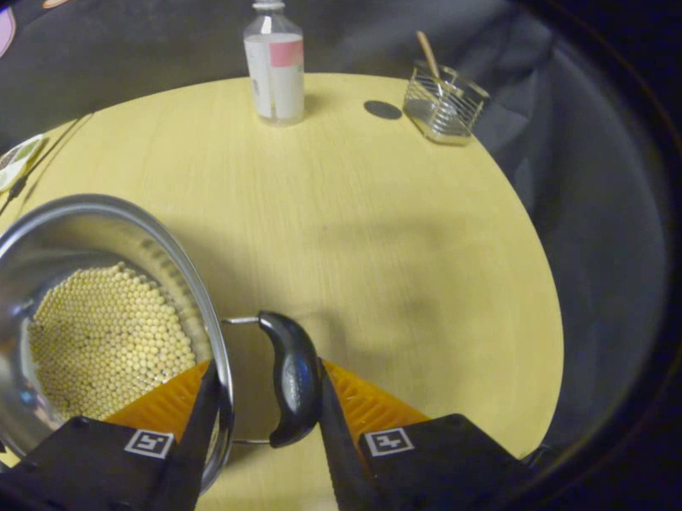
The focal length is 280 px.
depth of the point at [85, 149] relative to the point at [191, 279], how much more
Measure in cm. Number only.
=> 11.0
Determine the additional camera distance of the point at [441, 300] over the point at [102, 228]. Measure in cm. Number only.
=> 9.2
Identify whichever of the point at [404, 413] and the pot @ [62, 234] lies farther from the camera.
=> pot @ [62, 234]
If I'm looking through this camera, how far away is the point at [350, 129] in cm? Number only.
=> 30.9
